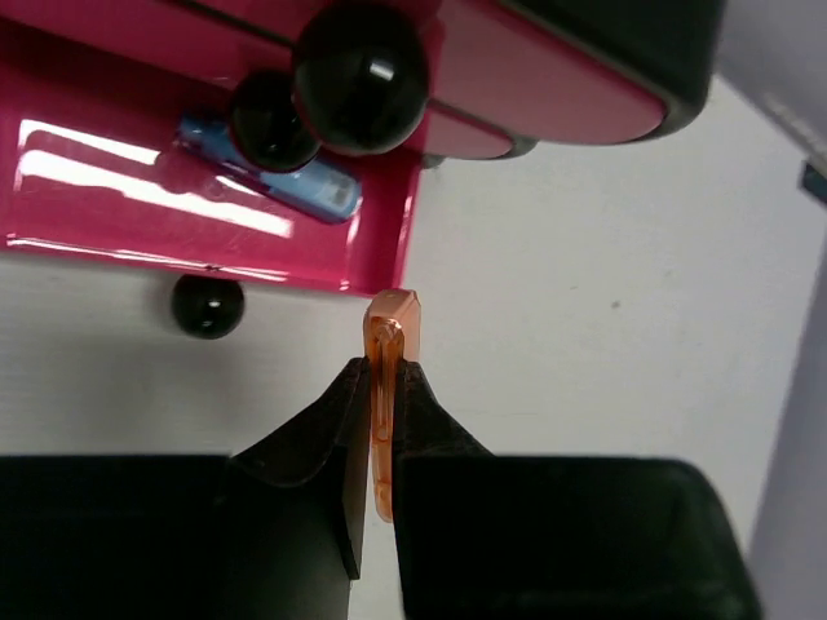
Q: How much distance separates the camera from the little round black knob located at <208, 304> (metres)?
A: 0.205 m
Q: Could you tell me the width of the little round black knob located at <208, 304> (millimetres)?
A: 28 mm
